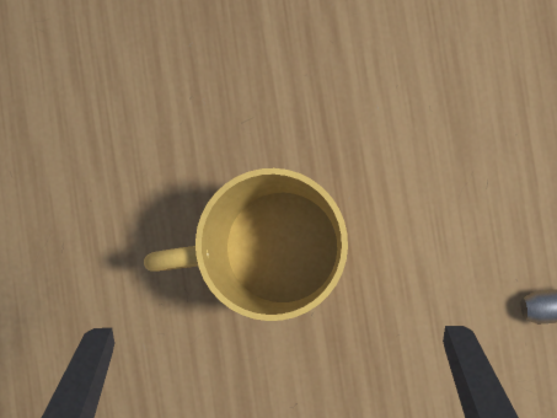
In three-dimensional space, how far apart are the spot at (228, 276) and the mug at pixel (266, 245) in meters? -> 0.041 m
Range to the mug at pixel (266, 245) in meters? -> 0.421 m
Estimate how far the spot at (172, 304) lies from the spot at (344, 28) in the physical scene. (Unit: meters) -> 0.208 m
